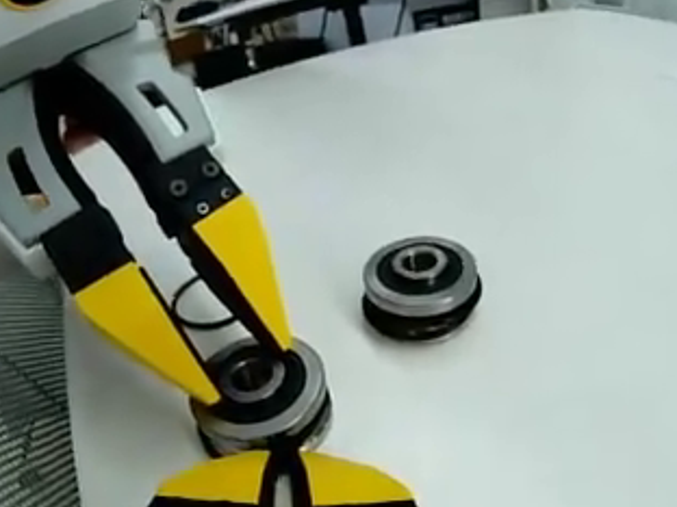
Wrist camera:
Ranking the spot at pixel (x=599, y=477) and the spot at pixel (x=135, y=248) by distance from the camera, which comes out farther? Format: JSON

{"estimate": "spot at pixel (x=135, y=248)"}

Tell me the distance from the camera to the spot at pixel (x=16, y=170). I need it in centimetres. Format: JSON

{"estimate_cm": 11.3}

I want to know how far the spot at pixel (x=337, y=191) is from the camera. I need it in centimetres. Format: JSON

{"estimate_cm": 26.5}

